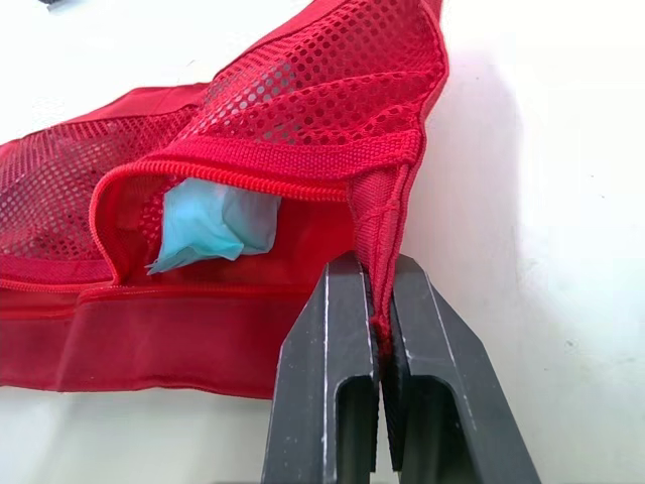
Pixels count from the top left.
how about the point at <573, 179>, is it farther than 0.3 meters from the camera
no
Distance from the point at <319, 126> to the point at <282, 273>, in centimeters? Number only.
4.6
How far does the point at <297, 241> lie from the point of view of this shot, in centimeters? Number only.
12.6
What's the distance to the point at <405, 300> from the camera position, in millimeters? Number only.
68
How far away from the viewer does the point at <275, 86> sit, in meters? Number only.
0.117
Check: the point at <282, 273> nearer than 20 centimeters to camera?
yes
